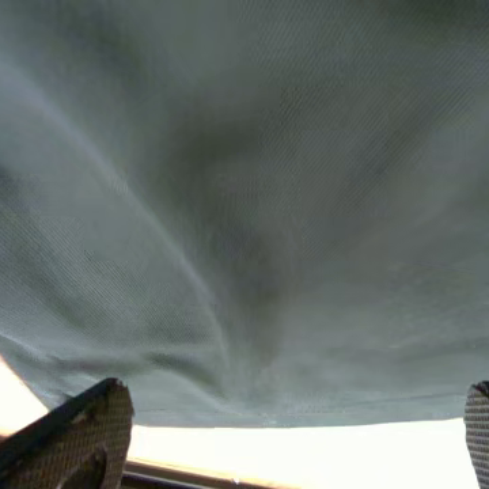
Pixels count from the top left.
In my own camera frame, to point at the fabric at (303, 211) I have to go up.
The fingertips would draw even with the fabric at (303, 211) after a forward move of 1.8 inches.
